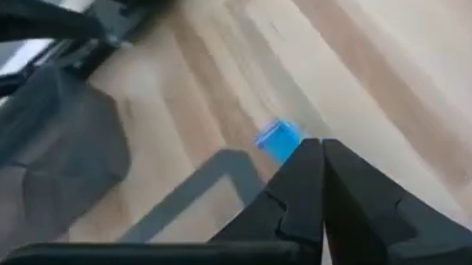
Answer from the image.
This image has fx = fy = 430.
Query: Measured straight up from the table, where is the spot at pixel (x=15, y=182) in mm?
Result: 55 mm.
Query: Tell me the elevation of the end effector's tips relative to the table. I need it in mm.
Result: 213 mm.
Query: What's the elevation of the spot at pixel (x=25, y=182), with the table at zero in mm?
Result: 53 mm.
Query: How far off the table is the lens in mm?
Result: 312 mm.
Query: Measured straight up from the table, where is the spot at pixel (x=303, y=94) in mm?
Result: 0 mm.
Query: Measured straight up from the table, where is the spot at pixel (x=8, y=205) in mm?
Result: 55 mm.
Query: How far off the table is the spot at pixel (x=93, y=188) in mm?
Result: 18 mm.
